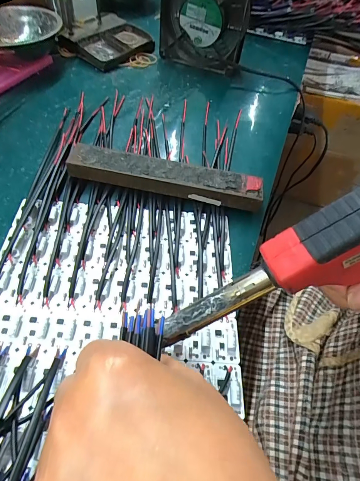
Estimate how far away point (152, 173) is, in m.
0.291
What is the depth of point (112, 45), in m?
0.459
